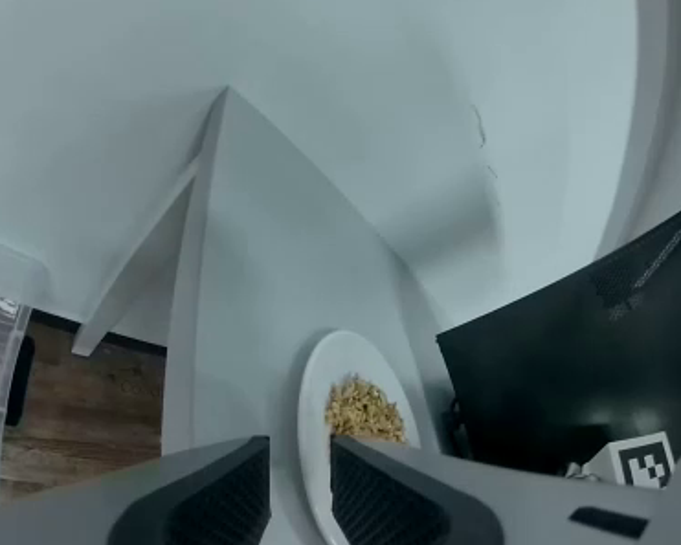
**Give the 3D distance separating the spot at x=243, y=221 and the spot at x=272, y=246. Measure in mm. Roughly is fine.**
Around 25 millimeters, point to point.

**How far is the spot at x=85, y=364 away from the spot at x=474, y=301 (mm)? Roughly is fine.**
~1156 millimeters

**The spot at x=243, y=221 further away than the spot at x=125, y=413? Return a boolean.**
false

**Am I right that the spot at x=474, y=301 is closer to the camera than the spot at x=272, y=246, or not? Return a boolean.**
false

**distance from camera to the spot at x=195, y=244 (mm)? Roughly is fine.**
About 129 millimeters from the camera.

